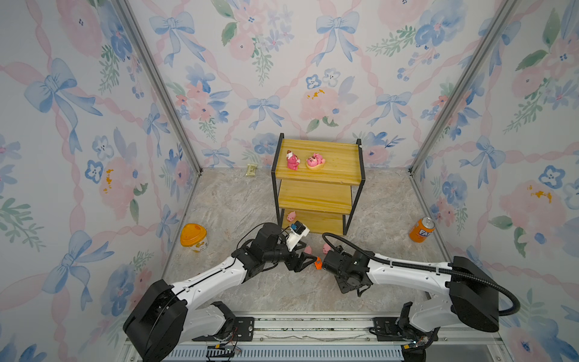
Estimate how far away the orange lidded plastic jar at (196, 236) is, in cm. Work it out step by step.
Edges: (190, 247), (201, 225)
Actual span ≈ 8.9 cm
Apparent span = √((201 − 190)² + (247 − 225)²) = 25 px
Focal length ≈ 230 px
Distance = focal length × actual span / apparent span = 230 × 8.9 / 25 = 81.9 cm
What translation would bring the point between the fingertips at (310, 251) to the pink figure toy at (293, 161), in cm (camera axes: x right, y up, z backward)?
-6.1, 30.4, 6.7
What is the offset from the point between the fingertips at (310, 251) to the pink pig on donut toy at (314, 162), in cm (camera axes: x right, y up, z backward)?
0.8, 30.2, 5.5
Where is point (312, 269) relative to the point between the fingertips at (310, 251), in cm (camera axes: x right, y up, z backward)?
1.4, -9.7, -10.6
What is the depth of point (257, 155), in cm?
119.1
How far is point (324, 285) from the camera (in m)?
0.849
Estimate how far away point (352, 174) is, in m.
0.744
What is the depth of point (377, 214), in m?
1.052
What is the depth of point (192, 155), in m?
1.169
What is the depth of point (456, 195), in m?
0.943
